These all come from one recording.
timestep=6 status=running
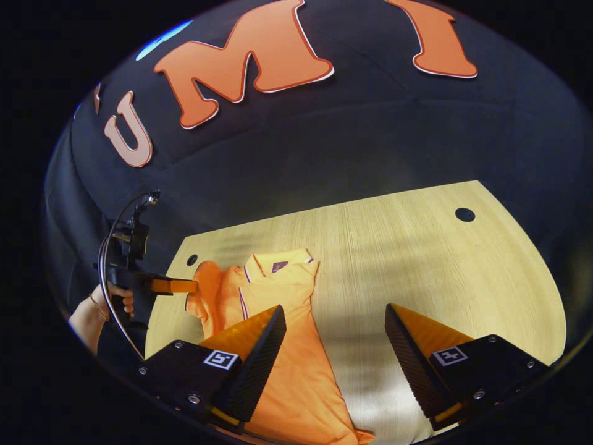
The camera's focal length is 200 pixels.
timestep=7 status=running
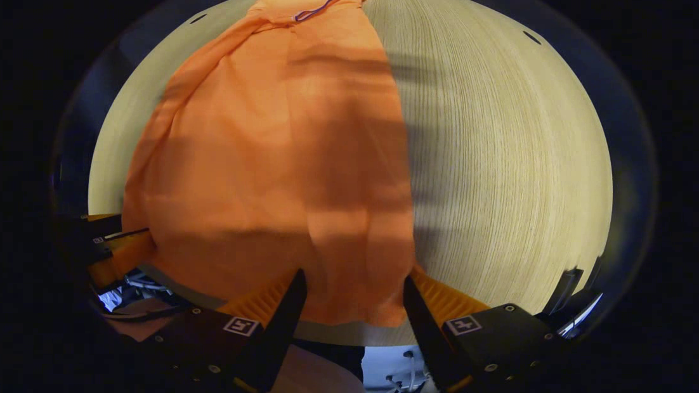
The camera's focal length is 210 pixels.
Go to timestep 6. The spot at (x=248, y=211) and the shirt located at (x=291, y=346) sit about 18.3 in from each other.
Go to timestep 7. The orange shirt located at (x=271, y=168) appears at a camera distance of 5.2 in.
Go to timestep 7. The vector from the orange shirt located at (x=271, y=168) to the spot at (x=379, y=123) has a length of 3.3 in.
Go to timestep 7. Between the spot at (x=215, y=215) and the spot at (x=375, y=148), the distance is 5.2 in.
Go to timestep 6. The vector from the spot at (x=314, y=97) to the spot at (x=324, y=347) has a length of 20.2 in.
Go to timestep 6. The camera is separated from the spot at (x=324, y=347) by 10.7 in.
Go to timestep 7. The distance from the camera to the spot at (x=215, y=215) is 5.2 in.
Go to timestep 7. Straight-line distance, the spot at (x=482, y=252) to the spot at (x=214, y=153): 9.2 in.
